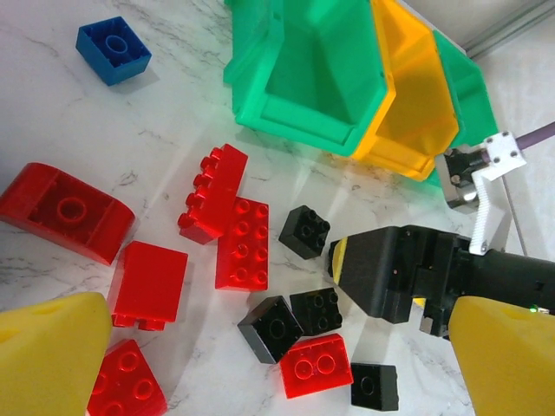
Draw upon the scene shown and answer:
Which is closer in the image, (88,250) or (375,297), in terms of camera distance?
(88,250)

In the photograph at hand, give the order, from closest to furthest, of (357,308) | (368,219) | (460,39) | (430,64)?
1. (357,308)
2. (368,219)
3. (430,64)
4. (460,39)

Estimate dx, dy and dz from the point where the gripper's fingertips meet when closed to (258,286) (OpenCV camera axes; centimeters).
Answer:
(-1.3, 2.4, 13.4)

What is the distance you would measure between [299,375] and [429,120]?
1.016 ft

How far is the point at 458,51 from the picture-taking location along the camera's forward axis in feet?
1.430

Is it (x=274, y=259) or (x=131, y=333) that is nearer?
(x=131, y=333)

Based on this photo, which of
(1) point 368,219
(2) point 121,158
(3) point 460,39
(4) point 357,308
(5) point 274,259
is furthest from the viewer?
(3) point 460,39

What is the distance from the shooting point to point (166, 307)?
0.587 ft

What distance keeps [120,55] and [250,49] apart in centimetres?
9.2

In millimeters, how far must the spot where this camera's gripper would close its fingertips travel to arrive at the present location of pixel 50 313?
56

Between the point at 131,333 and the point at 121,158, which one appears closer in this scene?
the point at 131,333

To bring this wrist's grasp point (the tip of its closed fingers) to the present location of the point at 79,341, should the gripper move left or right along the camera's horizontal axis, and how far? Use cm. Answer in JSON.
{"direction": "left", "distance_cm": 4.8}

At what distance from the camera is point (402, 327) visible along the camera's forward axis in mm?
334

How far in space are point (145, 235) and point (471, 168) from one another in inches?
8.39

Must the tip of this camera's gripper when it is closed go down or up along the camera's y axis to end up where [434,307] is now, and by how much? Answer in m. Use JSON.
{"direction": "down", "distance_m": 0.029}

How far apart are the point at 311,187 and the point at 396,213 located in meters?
0.127

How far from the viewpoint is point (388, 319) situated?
0.214 m

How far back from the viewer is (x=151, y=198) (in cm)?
22.4

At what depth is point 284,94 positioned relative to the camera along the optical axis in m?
0.328

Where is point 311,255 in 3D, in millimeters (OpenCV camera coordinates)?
(29, 39, 276)

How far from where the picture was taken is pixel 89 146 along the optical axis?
0.211 metres

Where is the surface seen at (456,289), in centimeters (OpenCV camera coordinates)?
(10.5, 4.8, 19.7)

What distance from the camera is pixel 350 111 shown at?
0.318 meters

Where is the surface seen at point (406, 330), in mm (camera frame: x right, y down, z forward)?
(129, 124, 336)

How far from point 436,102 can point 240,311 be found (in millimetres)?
318

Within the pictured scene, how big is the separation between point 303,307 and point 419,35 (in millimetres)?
350

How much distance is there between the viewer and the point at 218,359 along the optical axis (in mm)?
219
